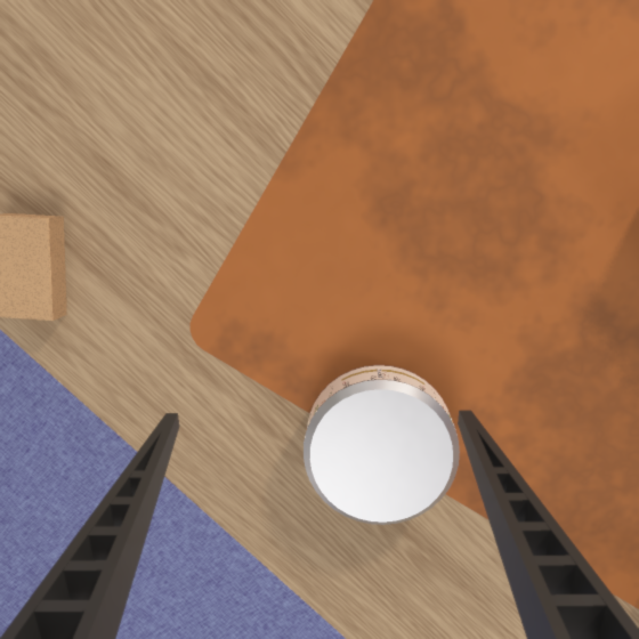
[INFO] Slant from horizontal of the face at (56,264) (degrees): 89 degrees
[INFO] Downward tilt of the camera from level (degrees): 77 degrees
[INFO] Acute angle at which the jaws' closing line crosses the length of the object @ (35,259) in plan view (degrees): 86 degrees
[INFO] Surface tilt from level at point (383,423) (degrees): 0 degrees
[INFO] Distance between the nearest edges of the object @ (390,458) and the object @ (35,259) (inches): 6.1 inches
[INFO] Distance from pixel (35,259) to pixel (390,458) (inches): 8.7 inches
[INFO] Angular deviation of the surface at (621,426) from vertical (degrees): 90 degrees
